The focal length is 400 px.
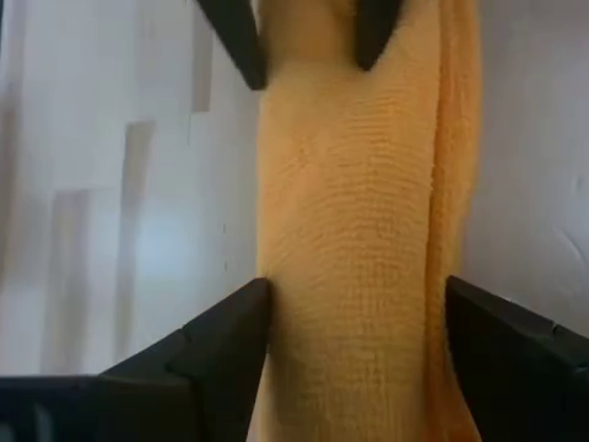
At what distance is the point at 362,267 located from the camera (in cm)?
9.4

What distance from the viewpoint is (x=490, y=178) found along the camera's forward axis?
0.099 m

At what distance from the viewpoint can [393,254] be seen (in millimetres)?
95

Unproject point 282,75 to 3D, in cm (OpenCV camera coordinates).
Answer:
(-0.3, -4.1, 11.2)

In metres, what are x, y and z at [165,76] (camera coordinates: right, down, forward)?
(-0.047, -0.053, 0.148)

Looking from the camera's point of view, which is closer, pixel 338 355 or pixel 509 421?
pixel 509 421

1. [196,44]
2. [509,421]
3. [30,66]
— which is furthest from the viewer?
[30,66]

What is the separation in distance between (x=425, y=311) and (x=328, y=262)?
0.027 metres

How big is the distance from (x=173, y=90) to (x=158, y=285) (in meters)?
0.070

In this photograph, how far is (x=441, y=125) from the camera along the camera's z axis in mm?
103

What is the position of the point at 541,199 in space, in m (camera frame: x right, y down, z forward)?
(0.060, -0.005, 0.092)

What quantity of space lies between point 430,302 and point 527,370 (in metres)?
0.033

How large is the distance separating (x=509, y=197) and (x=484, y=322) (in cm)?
3.5

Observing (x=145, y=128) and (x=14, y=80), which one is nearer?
(x=145, y=128)

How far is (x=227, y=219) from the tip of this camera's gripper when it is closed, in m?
0.048

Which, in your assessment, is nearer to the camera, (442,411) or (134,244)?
(442,411)

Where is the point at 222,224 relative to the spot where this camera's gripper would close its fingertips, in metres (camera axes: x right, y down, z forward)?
(-0.040, -0.018, 0.023)

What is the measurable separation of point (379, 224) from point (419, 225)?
0.010 metres

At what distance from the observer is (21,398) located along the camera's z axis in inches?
1.41

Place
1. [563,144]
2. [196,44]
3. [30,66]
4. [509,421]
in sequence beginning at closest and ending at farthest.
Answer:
[509,421], [563,144], [196,44], [30,66]

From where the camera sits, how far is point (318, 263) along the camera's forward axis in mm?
98

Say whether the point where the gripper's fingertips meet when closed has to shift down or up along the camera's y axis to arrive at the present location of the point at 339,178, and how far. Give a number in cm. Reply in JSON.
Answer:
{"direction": "up", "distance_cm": 2.9}

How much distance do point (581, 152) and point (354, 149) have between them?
54 mm

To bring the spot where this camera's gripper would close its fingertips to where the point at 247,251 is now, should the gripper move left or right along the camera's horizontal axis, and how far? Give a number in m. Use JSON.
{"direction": "left", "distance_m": 0.031}

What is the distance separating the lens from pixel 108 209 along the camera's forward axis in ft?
0.508

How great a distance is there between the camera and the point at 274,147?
0.364 feet

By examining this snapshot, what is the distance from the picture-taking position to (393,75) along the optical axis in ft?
0.332
